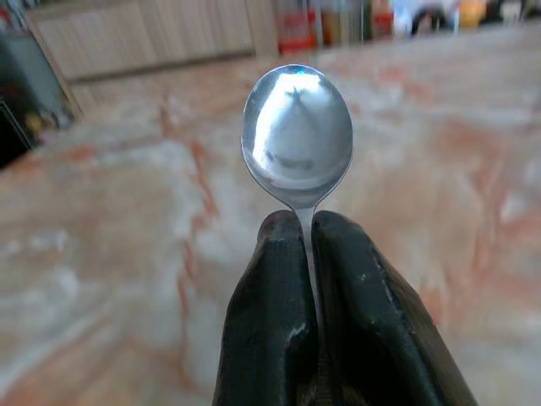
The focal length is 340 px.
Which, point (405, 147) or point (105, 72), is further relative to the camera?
point (105, 72)

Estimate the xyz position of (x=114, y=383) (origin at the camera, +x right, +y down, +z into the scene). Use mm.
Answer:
(-75, 88, 163)

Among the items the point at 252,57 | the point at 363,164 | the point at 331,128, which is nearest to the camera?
the point at 331,128

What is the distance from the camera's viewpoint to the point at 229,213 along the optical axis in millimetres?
256

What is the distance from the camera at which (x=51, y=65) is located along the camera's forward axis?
0.87m

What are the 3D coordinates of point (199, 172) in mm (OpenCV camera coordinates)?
(-66, -28, 319)

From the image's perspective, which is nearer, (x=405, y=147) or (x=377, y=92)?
(x=405, y=147)

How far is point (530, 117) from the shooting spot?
296 mm

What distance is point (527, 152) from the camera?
0.25m

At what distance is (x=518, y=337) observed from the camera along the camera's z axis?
0.478 feet

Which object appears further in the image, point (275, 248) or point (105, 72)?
point (105, 72)

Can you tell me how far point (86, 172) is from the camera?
1.206ft

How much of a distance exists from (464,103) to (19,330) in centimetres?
41.5

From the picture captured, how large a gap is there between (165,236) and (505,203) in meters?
0.23

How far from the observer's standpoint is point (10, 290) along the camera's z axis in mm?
232

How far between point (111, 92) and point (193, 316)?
2.836ft

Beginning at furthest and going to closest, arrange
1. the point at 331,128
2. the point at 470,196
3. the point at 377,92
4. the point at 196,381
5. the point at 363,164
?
the point at 377,92
the point at 363,164
the point at 470,196
the point at 196,381
the point at 331,128

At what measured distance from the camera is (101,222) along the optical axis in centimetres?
28.2

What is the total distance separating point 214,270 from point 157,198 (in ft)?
0.37

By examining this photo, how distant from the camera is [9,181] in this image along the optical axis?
38.7 centimetres

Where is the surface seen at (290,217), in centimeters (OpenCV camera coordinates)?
(0.6, 0.5, 10.0)

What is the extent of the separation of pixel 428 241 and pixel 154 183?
0.777 feet

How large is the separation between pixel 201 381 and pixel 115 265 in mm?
115
